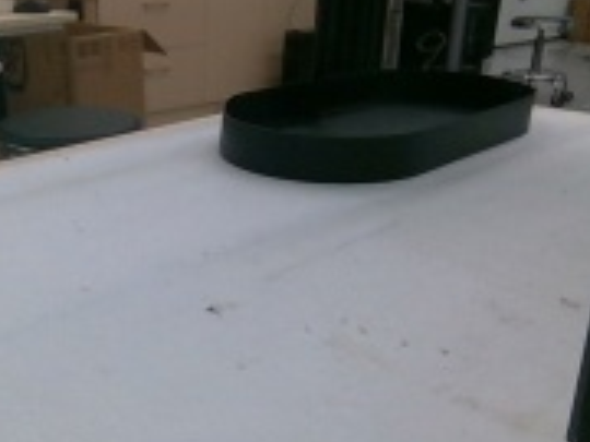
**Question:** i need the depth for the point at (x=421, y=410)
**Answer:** 23.4 centimeters or so.

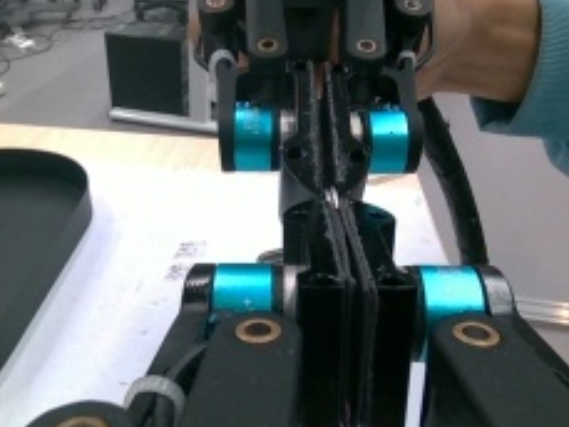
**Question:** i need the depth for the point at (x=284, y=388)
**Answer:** 6.1 centimeters or so.

